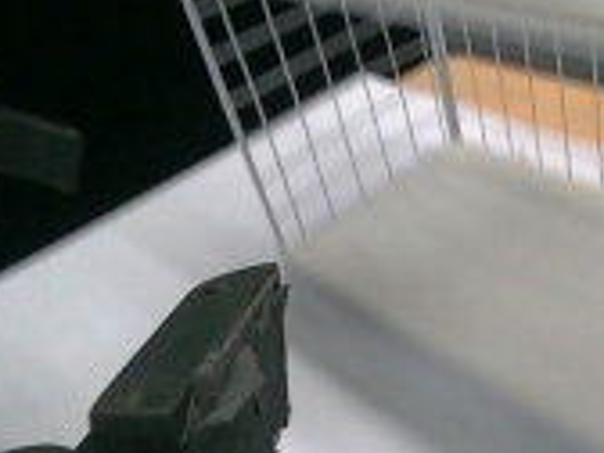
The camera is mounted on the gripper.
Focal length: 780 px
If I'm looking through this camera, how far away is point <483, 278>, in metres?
That's 0.419 metres.
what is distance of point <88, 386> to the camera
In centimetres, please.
Maybe 46.2 centimetres.
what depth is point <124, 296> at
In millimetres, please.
It's 527 millimetres away.
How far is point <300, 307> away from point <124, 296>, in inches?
About 5.0 inches apart.
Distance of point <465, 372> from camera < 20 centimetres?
No.
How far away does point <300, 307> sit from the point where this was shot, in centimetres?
46.4 centimetres, roughly.
